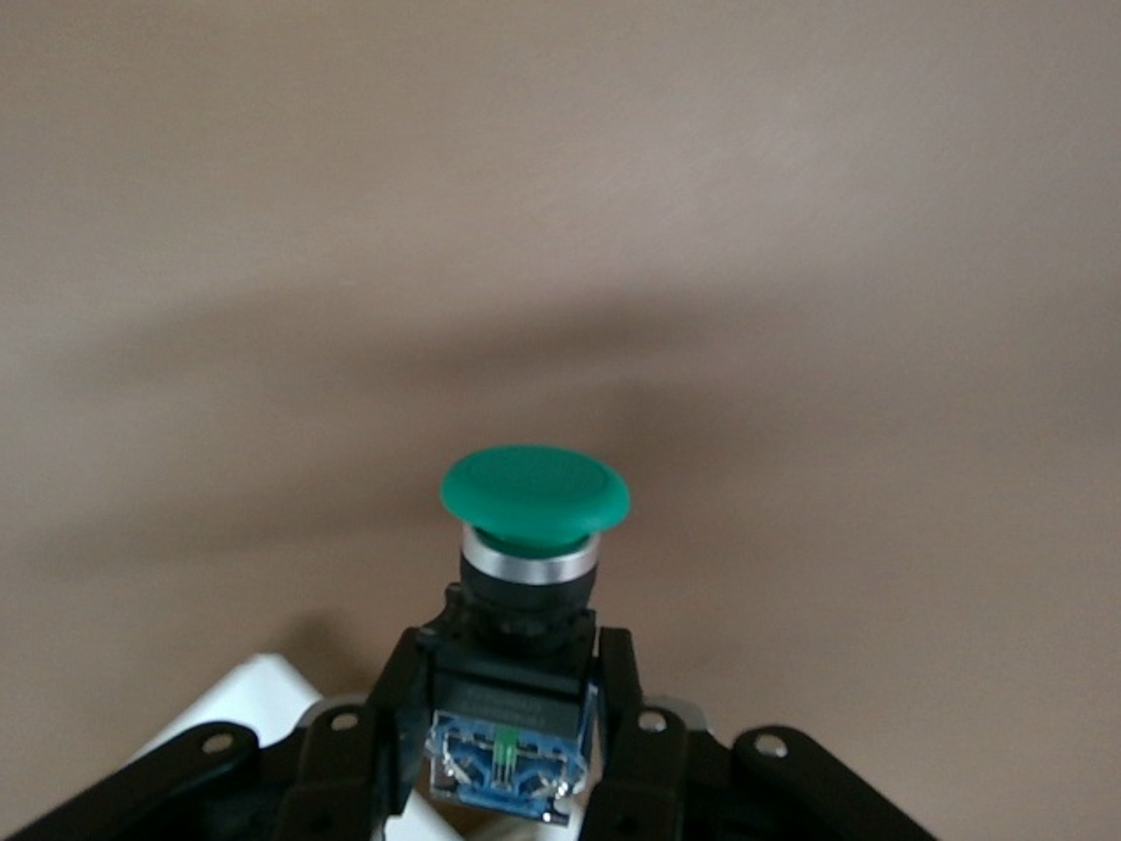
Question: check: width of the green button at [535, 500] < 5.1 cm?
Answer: Yes.

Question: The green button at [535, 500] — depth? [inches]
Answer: 5.4 in.

